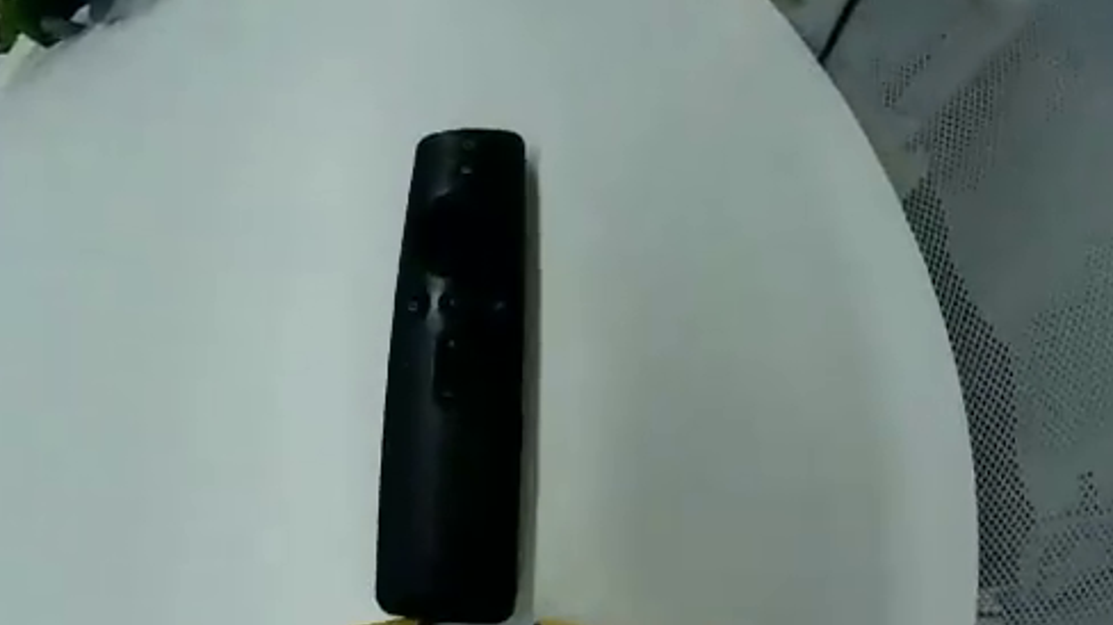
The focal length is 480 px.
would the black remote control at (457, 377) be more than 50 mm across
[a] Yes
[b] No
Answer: b
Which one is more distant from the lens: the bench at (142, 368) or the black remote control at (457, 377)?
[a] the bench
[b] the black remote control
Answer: a
